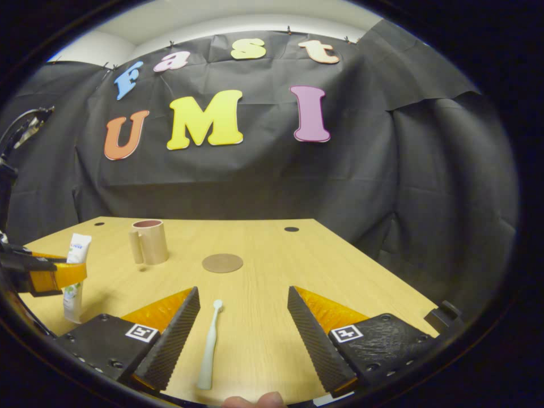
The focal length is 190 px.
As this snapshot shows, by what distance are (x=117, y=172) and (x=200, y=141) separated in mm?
512

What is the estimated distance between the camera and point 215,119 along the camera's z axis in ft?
2.275

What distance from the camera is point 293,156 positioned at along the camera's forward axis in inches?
28.29

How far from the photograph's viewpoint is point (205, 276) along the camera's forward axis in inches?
12.22

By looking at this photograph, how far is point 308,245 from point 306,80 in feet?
2.791

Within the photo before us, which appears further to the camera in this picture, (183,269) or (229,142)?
(229,142)

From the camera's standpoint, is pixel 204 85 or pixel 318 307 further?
pixel 204 85

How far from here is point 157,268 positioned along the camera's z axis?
0.311 meters

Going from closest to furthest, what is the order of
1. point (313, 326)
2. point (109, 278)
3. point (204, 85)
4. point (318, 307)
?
point (313, 326) → point (318, 307) → point (109, 278) → point (204, 85)

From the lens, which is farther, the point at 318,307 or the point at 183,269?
the point at 183,269

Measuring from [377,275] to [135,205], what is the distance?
0.985 metres

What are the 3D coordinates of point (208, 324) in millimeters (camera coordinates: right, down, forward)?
(-77, 181, 178)

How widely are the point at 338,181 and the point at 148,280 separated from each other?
2.505 feet

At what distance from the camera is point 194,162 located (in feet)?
2.298

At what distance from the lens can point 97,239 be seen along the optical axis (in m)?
0.398

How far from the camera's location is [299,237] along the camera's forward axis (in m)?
0.562

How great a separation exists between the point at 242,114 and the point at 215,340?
0.832 meters

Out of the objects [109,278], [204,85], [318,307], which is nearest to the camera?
[318,307]

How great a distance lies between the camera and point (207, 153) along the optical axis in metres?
0.702

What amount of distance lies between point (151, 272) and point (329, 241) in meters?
0.478

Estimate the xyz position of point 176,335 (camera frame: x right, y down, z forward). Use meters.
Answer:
(-0.052, 0.087, 0.067)

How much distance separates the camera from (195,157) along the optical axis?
0.700 meters

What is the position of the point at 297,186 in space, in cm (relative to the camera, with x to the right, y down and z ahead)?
(10.8, -8.4, 74.9)
